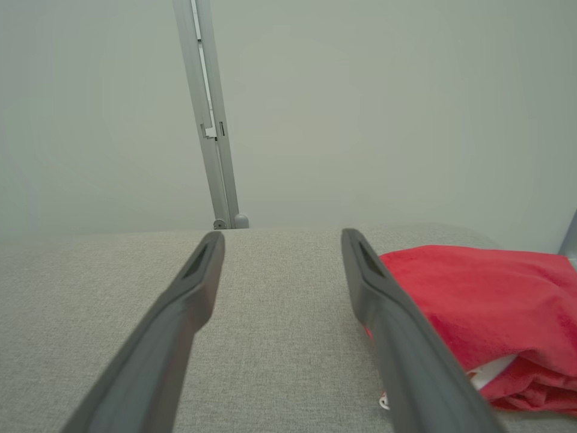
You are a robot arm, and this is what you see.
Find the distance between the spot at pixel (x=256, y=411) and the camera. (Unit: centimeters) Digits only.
23.6
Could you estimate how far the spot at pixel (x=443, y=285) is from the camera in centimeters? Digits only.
26.1
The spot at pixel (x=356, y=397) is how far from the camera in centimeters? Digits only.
24.4
